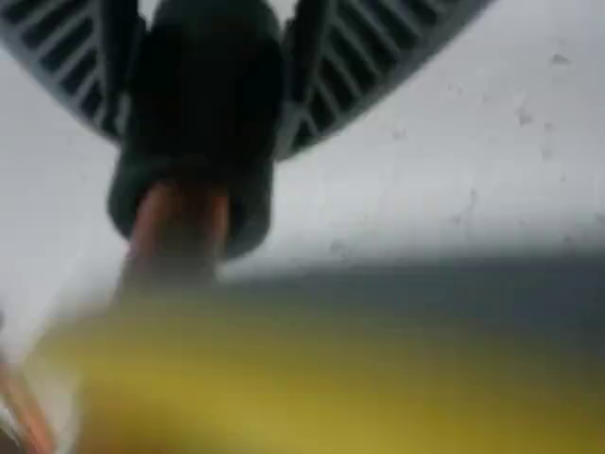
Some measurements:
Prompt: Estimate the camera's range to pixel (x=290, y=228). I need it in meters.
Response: 0.298m.

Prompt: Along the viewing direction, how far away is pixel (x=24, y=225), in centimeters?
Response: 28.0cm.

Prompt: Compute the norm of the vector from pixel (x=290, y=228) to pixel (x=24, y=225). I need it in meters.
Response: 0.174m.

